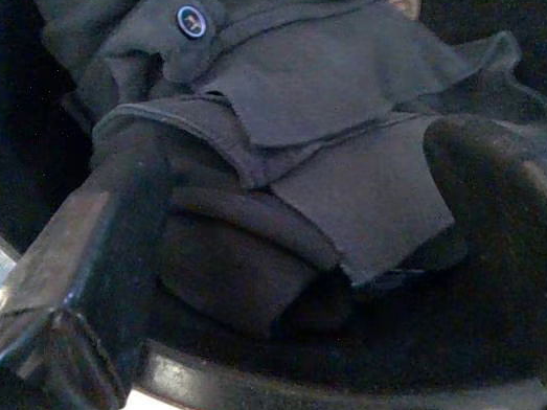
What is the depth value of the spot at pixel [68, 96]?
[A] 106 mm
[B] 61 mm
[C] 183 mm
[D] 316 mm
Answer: [C]
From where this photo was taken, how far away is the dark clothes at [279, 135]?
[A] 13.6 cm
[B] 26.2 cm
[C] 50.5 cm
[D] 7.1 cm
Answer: [A]
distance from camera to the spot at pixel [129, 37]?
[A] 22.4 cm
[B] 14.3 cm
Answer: [B]
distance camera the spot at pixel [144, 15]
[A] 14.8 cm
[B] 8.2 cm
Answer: [A]
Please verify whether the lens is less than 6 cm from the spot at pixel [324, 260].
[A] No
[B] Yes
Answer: [A]
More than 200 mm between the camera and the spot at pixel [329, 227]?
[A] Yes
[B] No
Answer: [B]
